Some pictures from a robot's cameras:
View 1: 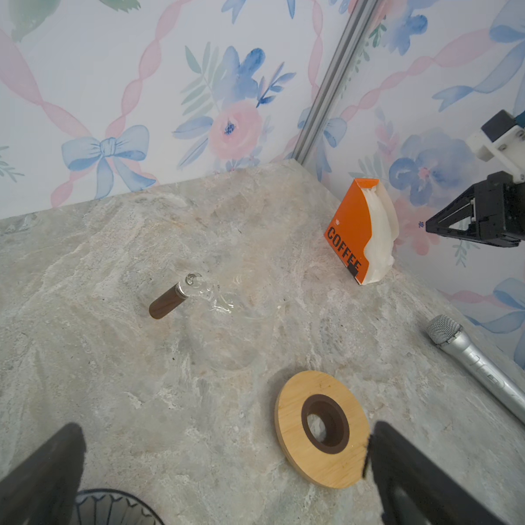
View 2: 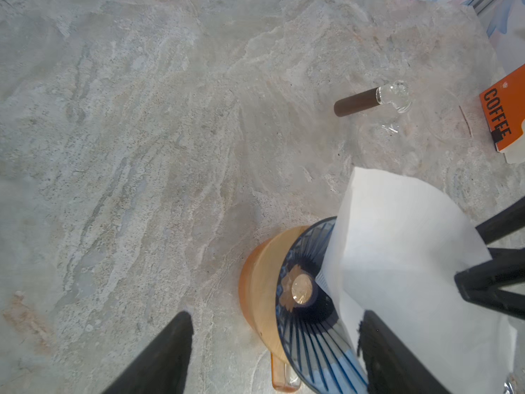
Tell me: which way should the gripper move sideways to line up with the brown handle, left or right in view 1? left
